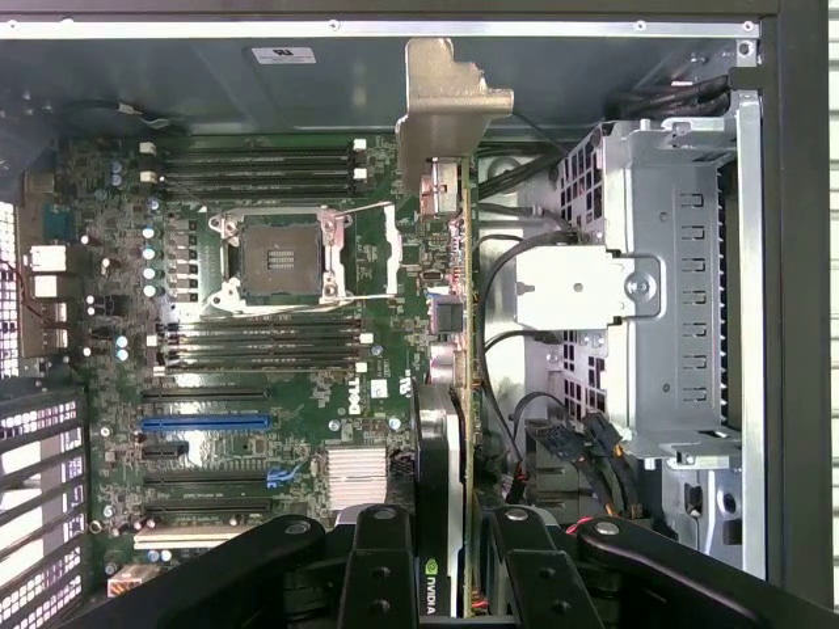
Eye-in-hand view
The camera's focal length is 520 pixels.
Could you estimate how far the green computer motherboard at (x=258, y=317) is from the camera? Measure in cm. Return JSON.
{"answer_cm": 37.2}
